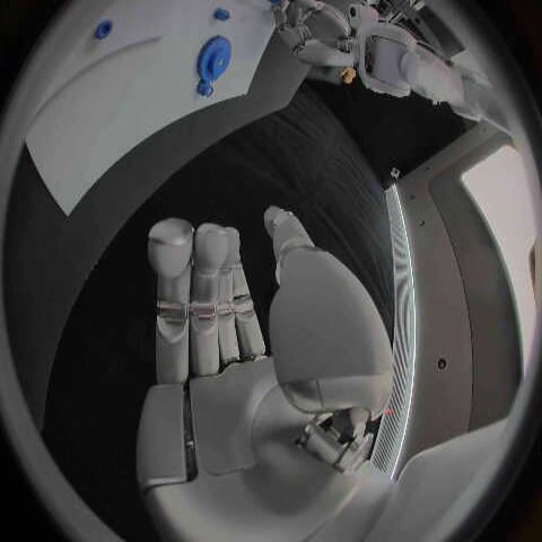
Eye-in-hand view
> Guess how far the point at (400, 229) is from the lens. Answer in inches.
71.3in
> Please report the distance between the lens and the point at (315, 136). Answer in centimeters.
122.7cm
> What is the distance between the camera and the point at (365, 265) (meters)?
1.153m
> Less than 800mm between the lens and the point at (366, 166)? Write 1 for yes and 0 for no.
0
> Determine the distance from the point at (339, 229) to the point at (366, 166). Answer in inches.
69.8in
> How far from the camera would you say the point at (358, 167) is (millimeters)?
1662mm
